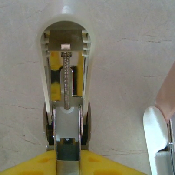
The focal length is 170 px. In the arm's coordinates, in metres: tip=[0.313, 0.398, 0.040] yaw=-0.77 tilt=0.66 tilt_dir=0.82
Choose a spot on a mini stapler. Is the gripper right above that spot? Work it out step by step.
Mini stapler: pixel (66, 56)
Going straight down, the gripper lands at: (67, 160)
Error right in the image ≈ 0.001 m
Error up in the image ≈ 0.047 m
Image right, in the arm's axes = (cos(yaw), sin(yaw)) = (cos(-0.77), sin(-0.77)) = (0.718, -0.696)
Image up, in the arm's axes = (-sin(yaw), cos(yaw)) = (0.696, 0.718)
Move = error right × image right + error up × image up = 0.001 × (0.718, -0.696) + 0.047 × (0.696, 0.718) = (0.033, 0.033) m
Target = tip + move = (0.313, 0.398) + (0.033, 0.033) = (0.346, 0.431) m
Length of the move = √(0.033² + 0.033²) = 0.047 m
Lined up (within 0.02 m)? 0.047 ≥ 0.02, so no
